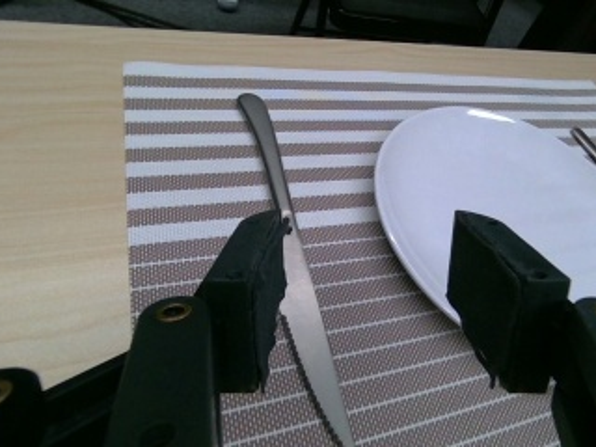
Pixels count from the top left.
[request] Which object, the mat @ (x=181, y=168) or pixel (x=330, y=129), has more distance to the camera? Format: JSON
[reply] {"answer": "pixel (x=330, y=129)"}
